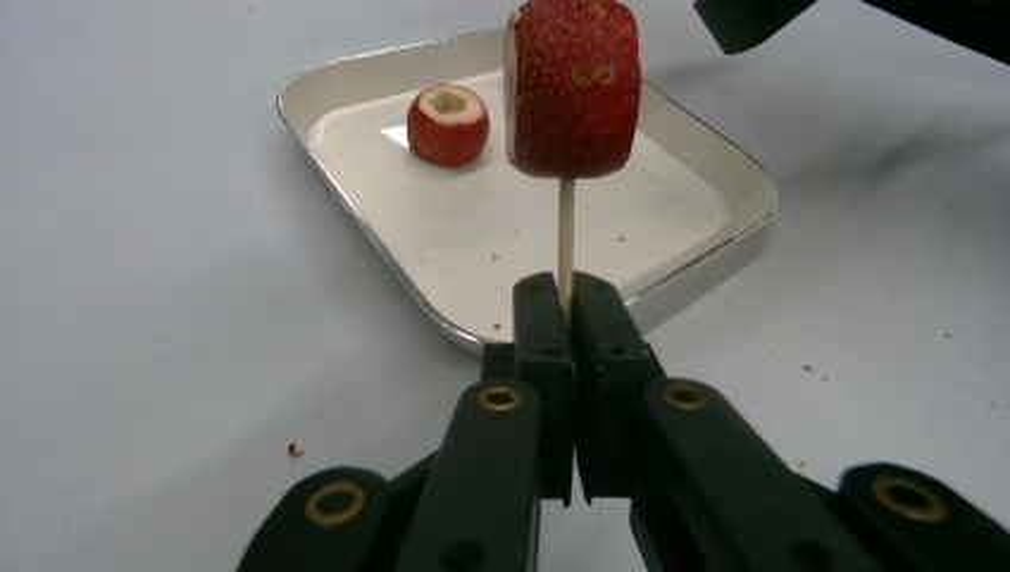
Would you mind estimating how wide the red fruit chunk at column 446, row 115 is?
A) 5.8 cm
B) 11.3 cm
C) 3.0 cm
C
